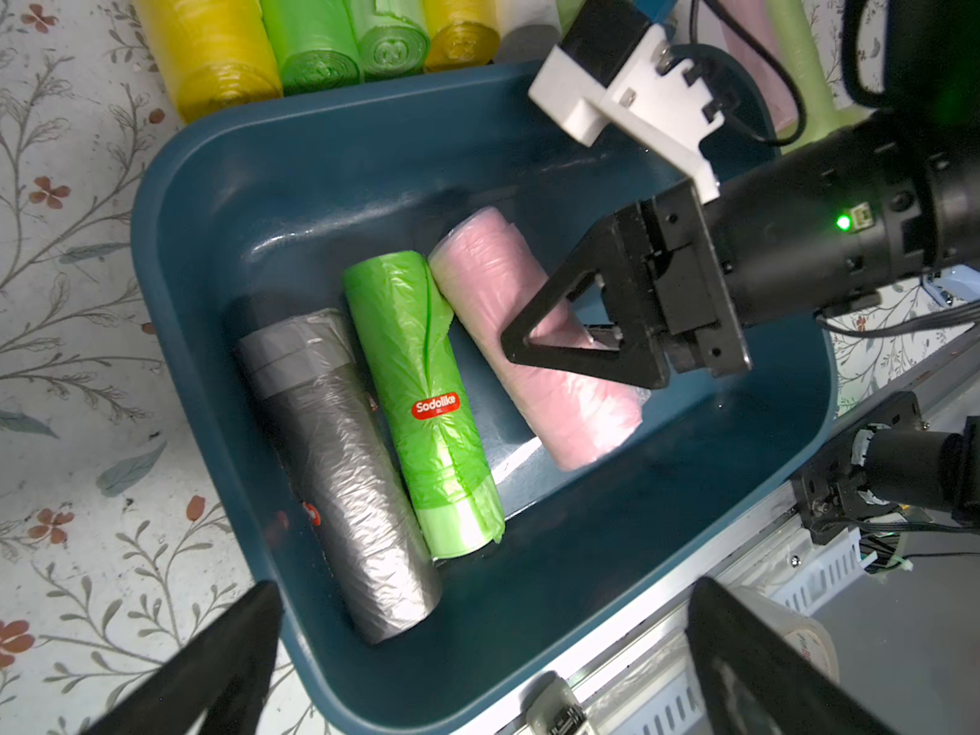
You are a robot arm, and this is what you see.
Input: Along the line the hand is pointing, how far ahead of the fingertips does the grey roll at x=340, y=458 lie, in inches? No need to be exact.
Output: Approx. 3 inches
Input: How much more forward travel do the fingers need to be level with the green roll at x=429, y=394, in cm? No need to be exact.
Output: Approx. 11 centimetres
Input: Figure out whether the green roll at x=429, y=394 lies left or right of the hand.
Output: Left
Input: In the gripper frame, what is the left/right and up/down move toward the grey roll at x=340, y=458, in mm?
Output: Left 64 millimetres, then down 31 millimetres
